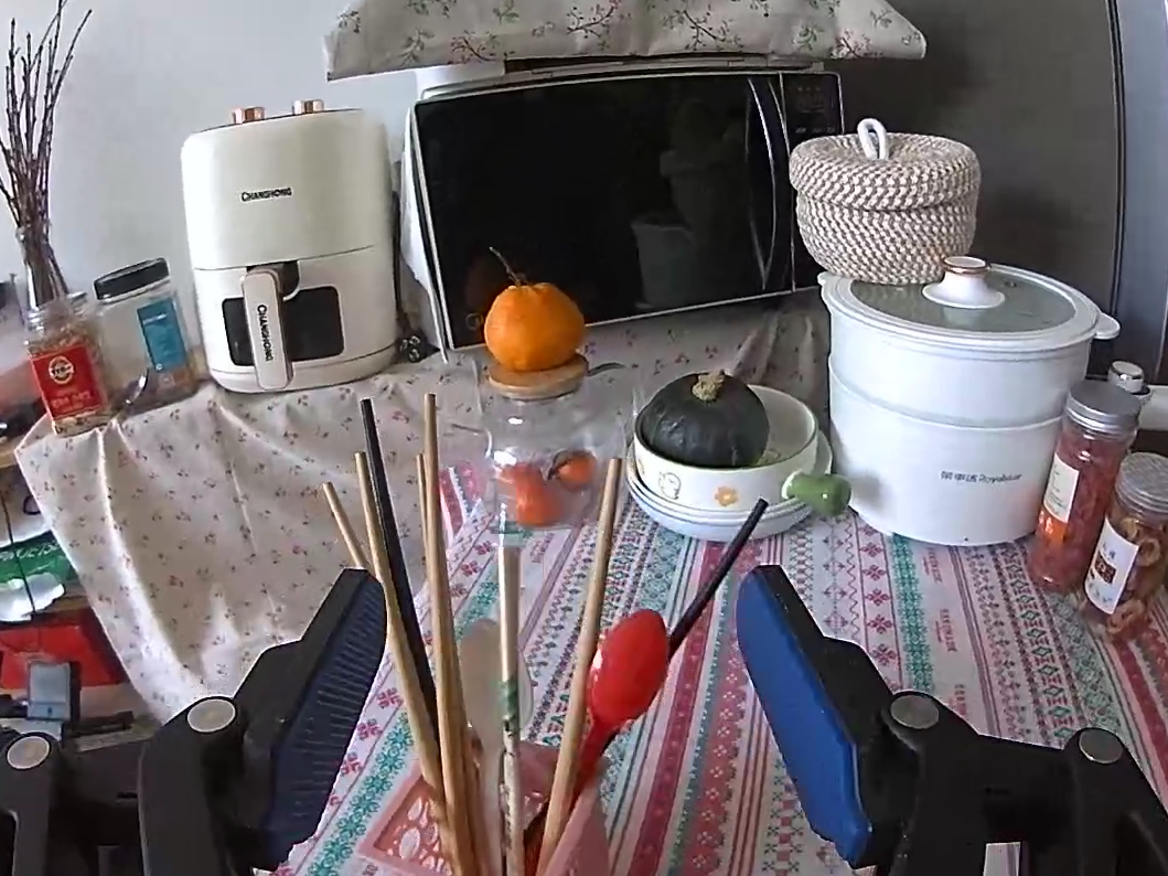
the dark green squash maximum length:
0.103 m
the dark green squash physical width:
0.073 m
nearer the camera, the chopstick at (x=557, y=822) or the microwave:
The chopstick
